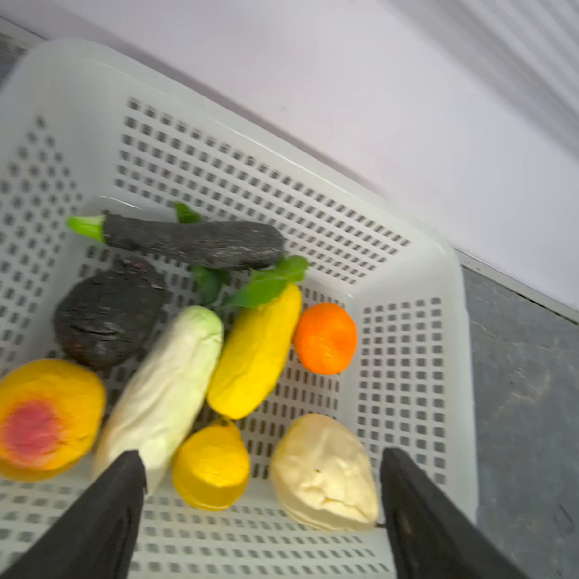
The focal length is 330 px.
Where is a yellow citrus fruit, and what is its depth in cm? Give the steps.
Position in the image: (211, 469)
Edges: (175, 487), (247, 452)
Apparent span = sqrt((247 - 175)**2 + (487 - 452)**2) = 80 px
Physical span ~ 5.1 cm
Distance = focal length * physical span / apparent span = 330 * 5.1 / 80 = 21.0 cm
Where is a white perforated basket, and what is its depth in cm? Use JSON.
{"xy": [92, 135], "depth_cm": 22.2}
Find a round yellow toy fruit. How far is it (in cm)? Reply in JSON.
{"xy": [44, 406], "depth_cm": 17.0}
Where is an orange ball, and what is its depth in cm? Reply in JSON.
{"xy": [326, 330], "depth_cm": 28.1}
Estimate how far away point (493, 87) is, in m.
0.286
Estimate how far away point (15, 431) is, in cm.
16.4
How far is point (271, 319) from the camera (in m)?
0.255
